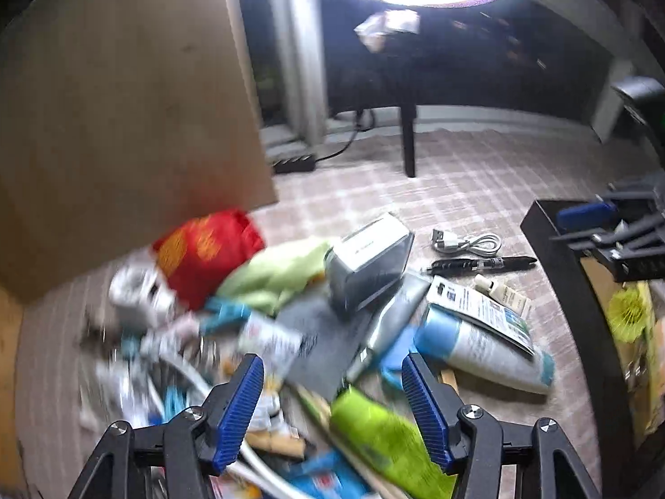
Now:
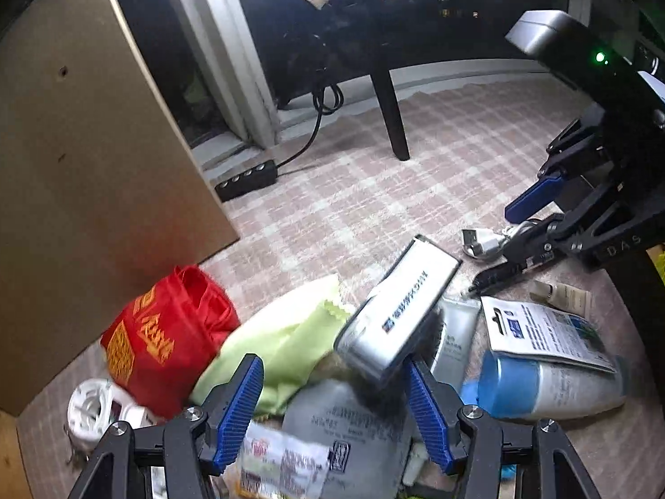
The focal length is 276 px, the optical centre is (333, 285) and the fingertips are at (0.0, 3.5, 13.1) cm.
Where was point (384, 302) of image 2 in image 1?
[356, 241]
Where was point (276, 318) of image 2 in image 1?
[290, 251]
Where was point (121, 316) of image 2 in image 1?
[179, 229]
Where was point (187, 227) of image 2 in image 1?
[243, 183]
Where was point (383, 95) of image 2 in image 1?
[405, 123]
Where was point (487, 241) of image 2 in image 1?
[449, 240]
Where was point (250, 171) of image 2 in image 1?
[296, 159]
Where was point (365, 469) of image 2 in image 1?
[323, 359]
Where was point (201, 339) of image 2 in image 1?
[238, 252]
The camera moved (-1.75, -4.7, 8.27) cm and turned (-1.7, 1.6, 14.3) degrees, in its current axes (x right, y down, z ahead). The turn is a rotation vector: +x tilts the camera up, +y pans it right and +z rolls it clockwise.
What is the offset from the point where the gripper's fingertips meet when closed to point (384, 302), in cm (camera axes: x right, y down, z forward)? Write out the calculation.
In image 1: (356, 241)
Lens distortion: small
Corrected for the turn = (356, 241) rotated by (1.7, -1.6, -14.3) degrees = (336, 229)
Shift in y = 229 - 302 = -73 px
Pixels from centre = 229 - 285 = -56 px
Depth = (focal length · move down - pixels from centre · move ahead) / shift = (276 · (-4.7) - (-56) · 8.27) / (-73) = (-1297.2 - (-463.12)) / (-73) = -834.08 / (-73) = 11.4 cm
Right of the camera = (x - centre x) · depth / focal length = (384 - 333) · 11.4 / 276 = 2.1 cm
Down from the camera = (y - centre y) · depth / focal length = (302 - 285) · 11.4 / 276 = 0.7 cm
Offset = (right, down, depth) - fingertips = (2.1, 0.7, 11.4) - (0.0, 3.5, 13.1) = (2.1, -2.8, -1.7) cm
If I closed now, would that point be between the fingertips? no
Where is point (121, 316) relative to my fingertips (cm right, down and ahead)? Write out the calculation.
In image 1: (179, 229)
Lens distortion: too large to triangulate
Depth ≈ 16.0 cm
Right of the camera ≈ -15.8 cm
Down from the camera ≈ 2.3 cm
Offset = (right, down, depth) - fingertips = (-15.8, 2.3, 16.0) - (0.0, 3.5, 13.1) = (-15.8, -1.2, 2.9) cm
If I closed now, would that point be between the fingertips? no
